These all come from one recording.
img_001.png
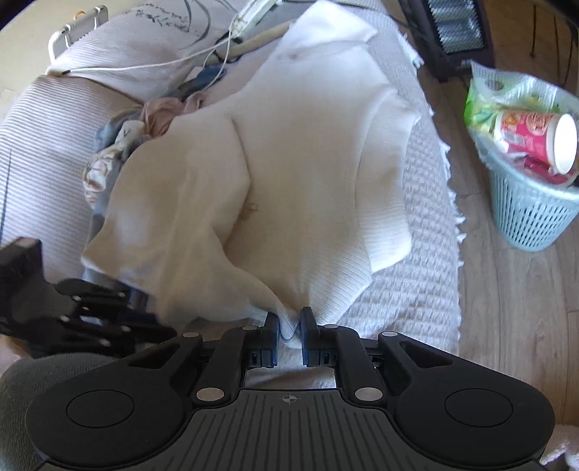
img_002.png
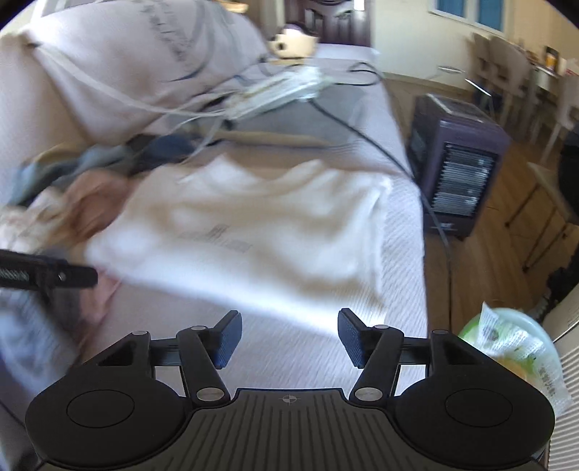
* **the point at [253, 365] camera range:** 8 inches
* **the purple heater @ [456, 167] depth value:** 24 inches
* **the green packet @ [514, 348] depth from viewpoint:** 11 inches
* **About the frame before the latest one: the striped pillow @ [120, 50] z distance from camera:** 22 inches
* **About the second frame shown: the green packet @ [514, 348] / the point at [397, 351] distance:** 16 inches
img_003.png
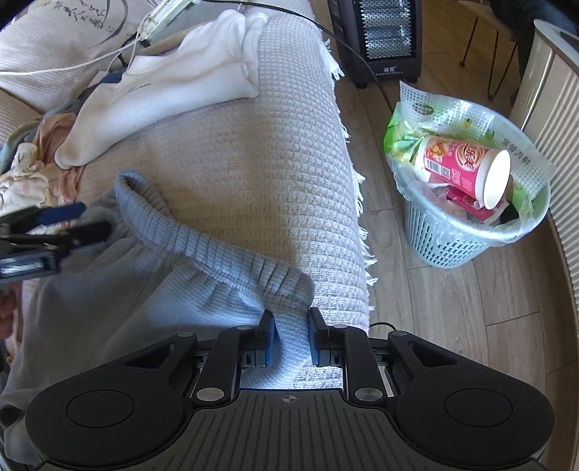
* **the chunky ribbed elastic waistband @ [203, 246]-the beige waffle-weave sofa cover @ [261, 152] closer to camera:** the chunky ribbed elastic waistband
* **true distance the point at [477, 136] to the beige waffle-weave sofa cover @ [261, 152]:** 13 inches
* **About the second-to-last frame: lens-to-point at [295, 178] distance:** 12 inches
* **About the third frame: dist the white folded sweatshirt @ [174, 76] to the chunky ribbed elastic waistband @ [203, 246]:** 9 inches
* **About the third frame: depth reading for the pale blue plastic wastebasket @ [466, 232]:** 11 inches
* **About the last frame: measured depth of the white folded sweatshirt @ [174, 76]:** 9 inches
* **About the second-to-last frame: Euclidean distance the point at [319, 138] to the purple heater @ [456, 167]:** 18 inches
